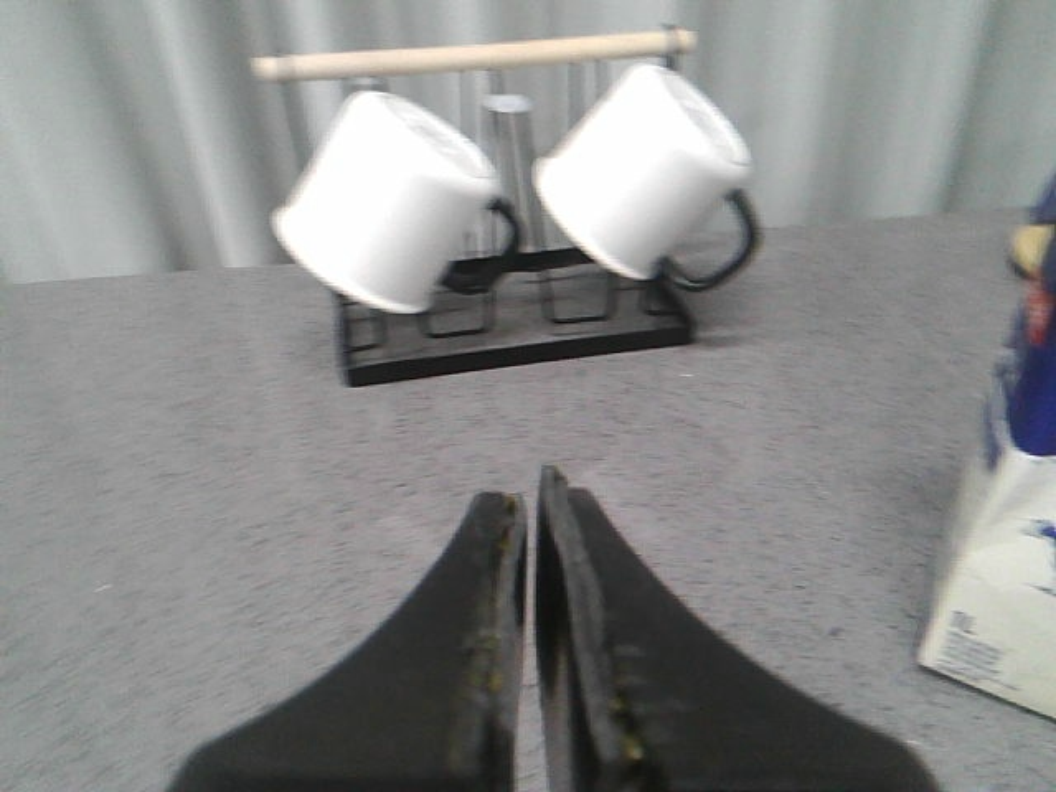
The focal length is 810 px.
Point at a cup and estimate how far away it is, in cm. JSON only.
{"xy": [383, 205], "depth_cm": 40.4}
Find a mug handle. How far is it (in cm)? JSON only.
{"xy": [672, 271], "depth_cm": 47.7}
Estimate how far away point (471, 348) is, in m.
0.521
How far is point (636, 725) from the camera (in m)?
0.062
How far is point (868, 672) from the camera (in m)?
0.321
